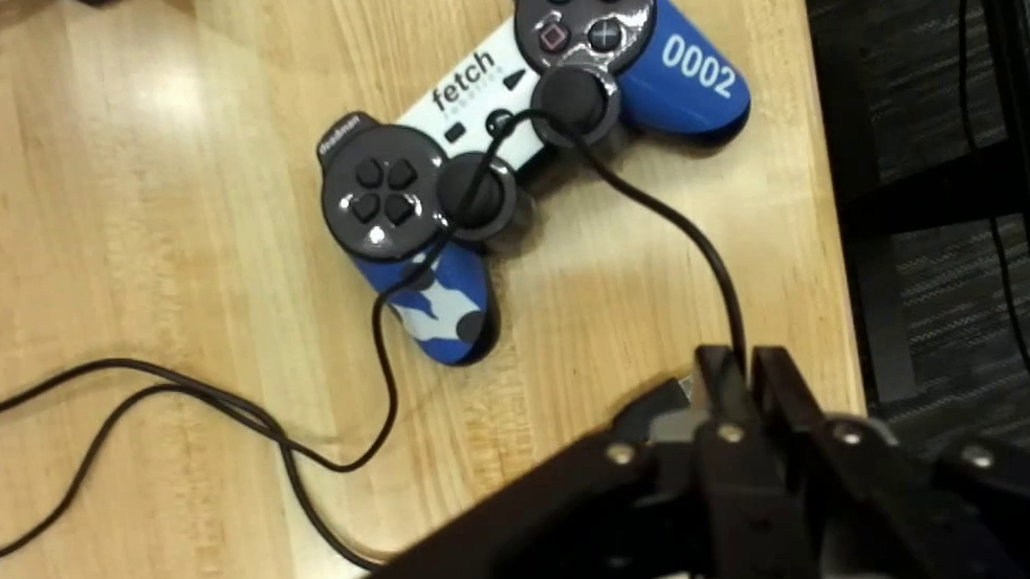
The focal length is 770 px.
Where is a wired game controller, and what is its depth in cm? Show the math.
Pixel: (599, 58)
Opposite edges: (363, 276), (672, 5)
Span in pixels = sqrt((672 - 363)^2 + (276 - 5)^2) = 411 px
Actual span: about 13.9 cm
Depth = focal length * actual span / span in pixels = 770 * 13.9 / 411 = 26.0 cm
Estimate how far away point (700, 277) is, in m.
0.303
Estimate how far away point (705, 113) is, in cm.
27.0
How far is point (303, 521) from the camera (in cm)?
31.6
